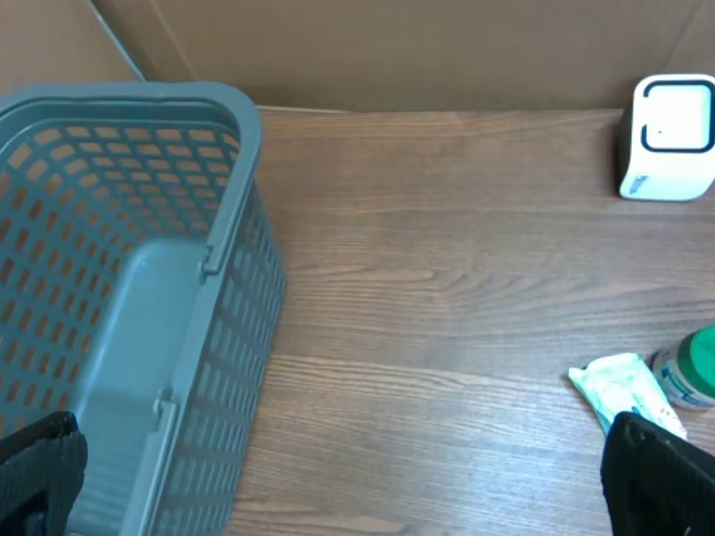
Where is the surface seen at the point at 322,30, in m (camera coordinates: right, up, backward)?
(-0.048, 0.320, -0.648)

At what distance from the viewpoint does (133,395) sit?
0.583 metres

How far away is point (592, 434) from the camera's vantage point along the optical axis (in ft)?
1.683

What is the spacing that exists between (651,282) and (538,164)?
19.8cm

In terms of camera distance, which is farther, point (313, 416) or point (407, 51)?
point (407, 51)

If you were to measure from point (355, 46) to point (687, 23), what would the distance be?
1.253 ft

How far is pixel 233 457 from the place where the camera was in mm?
484

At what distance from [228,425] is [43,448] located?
391 millimetres

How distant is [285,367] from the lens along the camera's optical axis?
22.96 inches

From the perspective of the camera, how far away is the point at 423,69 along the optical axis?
675 mm

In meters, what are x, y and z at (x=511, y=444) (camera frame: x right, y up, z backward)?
(0.160, -0.185, -0.517)

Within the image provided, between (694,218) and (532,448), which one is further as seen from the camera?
(694,218)

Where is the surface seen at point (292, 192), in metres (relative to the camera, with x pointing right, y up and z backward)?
(-0.094, 0.108, -0.690)

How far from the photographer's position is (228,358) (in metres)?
0.411

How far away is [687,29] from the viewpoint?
56.6 cm

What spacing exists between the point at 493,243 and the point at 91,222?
496 mm

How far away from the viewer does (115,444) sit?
561mm

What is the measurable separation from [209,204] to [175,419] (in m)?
0.314

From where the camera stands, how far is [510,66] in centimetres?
64.6

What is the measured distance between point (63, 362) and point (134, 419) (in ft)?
0.359

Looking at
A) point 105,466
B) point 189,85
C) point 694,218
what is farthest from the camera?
point 694,218

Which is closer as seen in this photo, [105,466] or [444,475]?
[444,475]

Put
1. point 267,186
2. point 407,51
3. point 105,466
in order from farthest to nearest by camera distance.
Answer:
1. point 267,186
2. point 407,51
3. point 105,466
